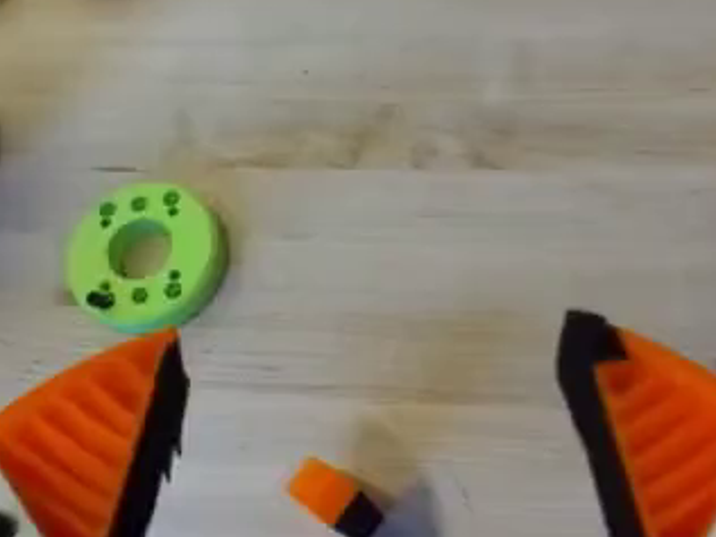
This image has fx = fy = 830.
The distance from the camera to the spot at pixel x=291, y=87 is 20 inches.
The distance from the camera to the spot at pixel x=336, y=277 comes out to 18 inches.
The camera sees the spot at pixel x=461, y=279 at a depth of 18 inches.
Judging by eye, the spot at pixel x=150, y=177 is 20 inches from the camera.
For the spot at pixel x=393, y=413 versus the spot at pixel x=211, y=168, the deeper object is the spot at pixel x=211, y=168.
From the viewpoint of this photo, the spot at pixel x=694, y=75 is 19 inches away.
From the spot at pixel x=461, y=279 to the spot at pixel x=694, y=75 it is 7 inches.
